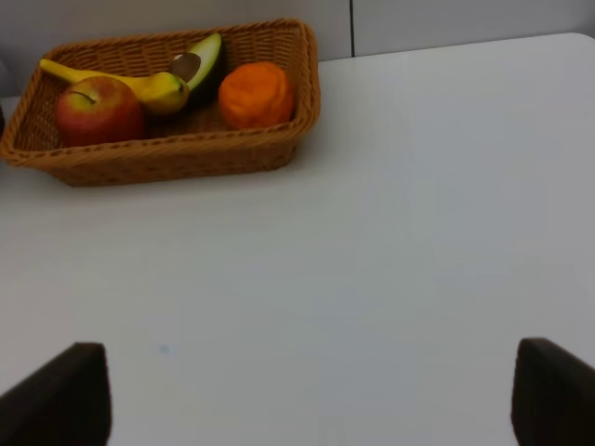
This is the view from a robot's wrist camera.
**Question:** Determine the axial distance between the fingertips and the light basket located at <168, 161>.
**Answer:** Close to 39.5cm.

**Question:** how far left or right do the fingers have to go to be in line with the light basket located at <168, 161>
**Answer:** Roughly 11.9cm to the left for the light basket located at <168, 161>.

